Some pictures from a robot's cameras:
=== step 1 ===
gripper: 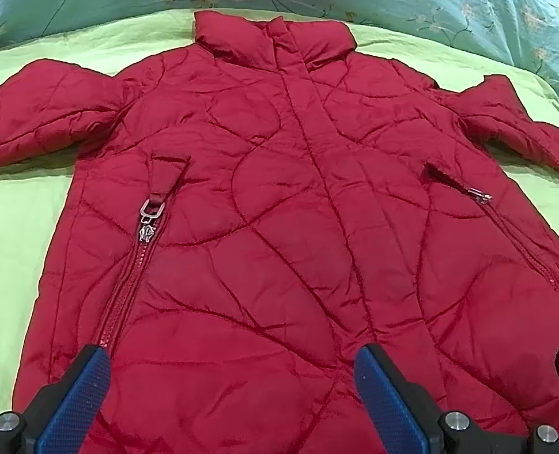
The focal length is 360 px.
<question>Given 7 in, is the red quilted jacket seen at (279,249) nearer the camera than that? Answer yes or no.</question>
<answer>No</answer>
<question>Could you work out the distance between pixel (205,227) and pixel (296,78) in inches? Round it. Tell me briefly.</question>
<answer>The straight-line distance between pixel (205,227) and pixel (296,78) is 12 in.</answer>
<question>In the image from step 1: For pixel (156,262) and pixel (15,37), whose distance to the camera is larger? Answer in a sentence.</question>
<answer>Of the two, pixel (156,262) and pixel (15,37), the farther is pixel (15,37).</answer>
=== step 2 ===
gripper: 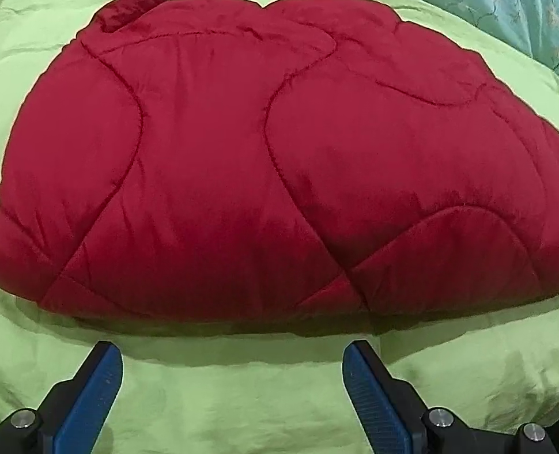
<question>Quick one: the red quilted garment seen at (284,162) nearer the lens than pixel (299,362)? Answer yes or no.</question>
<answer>Yes</answer>
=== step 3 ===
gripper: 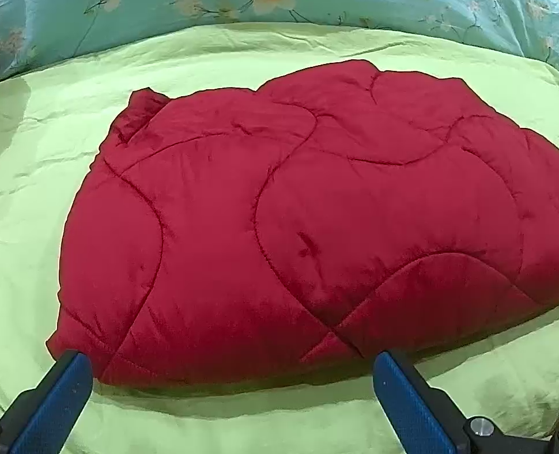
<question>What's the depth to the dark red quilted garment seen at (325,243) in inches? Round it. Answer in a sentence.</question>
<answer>The camera sees the dark red quilted garment seen at (325,243) at a depth of 8 in.</answer>
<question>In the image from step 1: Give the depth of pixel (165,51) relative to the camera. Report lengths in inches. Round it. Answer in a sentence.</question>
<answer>From the look of it, pixel (165,51) is 18 in from the camera.</answer>
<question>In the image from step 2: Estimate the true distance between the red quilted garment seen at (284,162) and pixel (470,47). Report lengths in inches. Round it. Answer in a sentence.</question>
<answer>The vector from the red quilted garment seen at (284,162) to pixel (470,47) has a length of 26 in.</answer>
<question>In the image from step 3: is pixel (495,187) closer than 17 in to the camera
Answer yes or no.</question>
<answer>Yes</answer>
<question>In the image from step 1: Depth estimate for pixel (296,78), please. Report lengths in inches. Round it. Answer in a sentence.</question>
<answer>From where the picture was taken, pixel (296,78) is about 19 in away.</answer>
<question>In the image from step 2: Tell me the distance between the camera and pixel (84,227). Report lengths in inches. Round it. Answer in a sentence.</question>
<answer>From the look of it, pixel (84,227) is 5 in from the camera.</answer>
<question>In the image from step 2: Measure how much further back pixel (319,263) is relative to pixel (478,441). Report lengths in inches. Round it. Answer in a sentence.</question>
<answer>Behind pixel (478,441), at a greater camera distance, sits pixel (319,263), by 4 in.</answer>
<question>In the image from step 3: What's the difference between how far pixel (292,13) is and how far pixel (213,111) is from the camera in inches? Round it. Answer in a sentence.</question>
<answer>The depth of pixel (292,13) exceeds that of pixel (213,111) by 11 in.</answer>
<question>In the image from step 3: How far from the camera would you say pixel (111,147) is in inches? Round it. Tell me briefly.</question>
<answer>Pixel (111,147) has a depth from the camera of 12 in.</answer>
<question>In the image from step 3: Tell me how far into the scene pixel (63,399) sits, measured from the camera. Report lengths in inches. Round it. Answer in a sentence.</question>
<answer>The estimated depth of pixel (63,399) from the camera is 3 in.</answer>
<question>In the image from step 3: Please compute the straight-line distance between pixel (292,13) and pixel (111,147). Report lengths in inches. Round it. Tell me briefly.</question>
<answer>Straight-line distance, pixel (292,13) to pixel (111,147): 19 in.</answer>
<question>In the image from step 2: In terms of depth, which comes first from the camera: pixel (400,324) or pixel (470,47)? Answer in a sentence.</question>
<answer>Between pixel (400,324) and pixel (470,47), the one closer to the camera is pixel (400,324).</answer>
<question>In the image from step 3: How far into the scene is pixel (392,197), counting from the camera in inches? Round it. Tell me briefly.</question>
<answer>From the lens, pixel (392,197) is about 9 in away.</answer>
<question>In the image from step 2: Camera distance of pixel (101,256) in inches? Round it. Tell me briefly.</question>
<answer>The distance between the lens and pixel (101,256) is 5 in.</answer>
